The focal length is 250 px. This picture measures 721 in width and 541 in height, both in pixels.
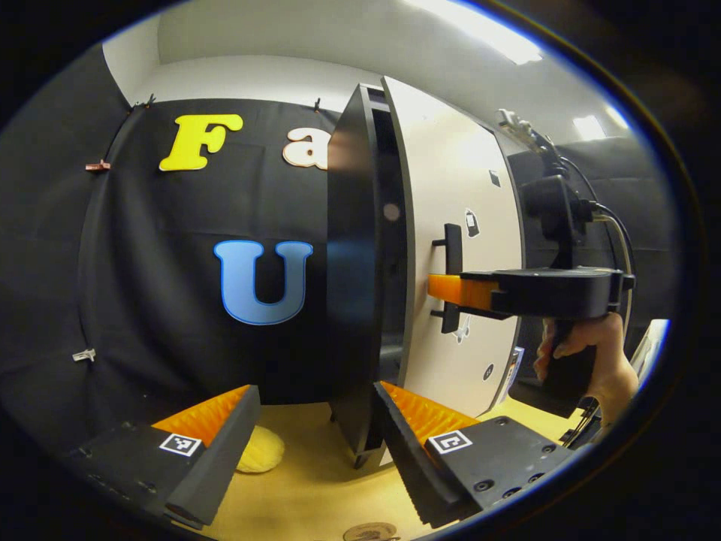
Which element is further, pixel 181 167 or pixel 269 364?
pixel 269 364

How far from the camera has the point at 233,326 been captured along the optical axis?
663mm

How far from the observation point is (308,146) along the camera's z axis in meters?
0.821

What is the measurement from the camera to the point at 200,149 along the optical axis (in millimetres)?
581

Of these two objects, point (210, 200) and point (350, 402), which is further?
point (210, 200)

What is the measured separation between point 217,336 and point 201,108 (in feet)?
3.171

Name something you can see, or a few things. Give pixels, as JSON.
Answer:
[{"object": "wooden tabletop", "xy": [314, 481]}]

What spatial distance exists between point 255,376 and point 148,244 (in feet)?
2.015

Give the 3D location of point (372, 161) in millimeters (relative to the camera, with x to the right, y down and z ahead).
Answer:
(27, -193, 344)

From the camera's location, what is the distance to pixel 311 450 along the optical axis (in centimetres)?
45.3

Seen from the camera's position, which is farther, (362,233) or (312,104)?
(312,104)

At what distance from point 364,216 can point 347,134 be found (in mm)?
248

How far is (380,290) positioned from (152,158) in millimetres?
833

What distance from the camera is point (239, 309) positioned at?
26.67 inches

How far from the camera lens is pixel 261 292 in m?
0.723

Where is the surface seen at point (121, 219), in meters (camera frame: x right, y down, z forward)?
(-0.704, -0.189, 0.435)

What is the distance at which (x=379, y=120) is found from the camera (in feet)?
1.170

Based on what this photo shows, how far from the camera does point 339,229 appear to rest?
0.529 m
